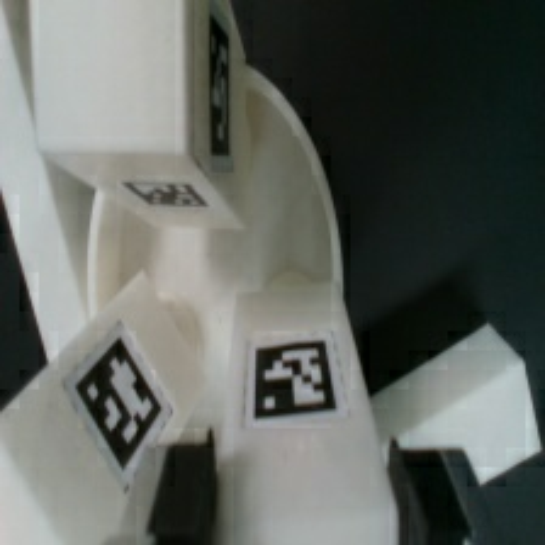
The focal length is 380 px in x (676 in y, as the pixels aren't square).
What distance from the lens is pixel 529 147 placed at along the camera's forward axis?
0.158 m

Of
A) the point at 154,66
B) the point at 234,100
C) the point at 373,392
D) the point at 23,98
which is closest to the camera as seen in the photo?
the point at 154,66

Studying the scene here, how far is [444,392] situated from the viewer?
146mm

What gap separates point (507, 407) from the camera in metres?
0.138

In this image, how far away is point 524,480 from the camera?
6.72 inches

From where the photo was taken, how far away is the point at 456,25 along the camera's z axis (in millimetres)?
157

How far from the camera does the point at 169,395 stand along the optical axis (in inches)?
5.37

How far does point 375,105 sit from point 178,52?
10.4 centimetres

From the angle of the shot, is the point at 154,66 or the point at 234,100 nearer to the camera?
the point at 154,66

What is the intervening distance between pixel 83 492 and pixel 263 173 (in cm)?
9.4

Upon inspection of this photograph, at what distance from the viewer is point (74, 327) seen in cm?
15.6

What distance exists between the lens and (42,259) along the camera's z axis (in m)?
0.155

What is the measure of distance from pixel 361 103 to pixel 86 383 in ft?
0.394

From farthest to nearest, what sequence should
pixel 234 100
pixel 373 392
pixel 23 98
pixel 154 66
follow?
pixel 373 392 → pixel 23 98 → pixel 234 100 → pixel 154 66

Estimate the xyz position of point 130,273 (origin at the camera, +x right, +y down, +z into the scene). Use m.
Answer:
(-0.065, 0.001, 0.173)

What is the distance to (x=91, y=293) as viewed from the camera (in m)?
0.154

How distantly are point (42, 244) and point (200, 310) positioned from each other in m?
0.064

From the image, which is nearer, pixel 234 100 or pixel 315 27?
pixel 234 100

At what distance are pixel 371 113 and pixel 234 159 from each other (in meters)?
0.067

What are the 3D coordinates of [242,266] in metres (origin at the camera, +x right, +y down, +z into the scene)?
(-0.015, 0.000, 0.168)

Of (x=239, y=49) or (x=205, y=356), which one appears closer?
(x=239, y=49)

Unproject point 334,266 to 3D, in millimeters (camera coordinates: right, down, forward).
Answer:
(22, 0, 142)

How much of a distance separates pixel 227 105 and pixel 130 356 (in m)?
0.059
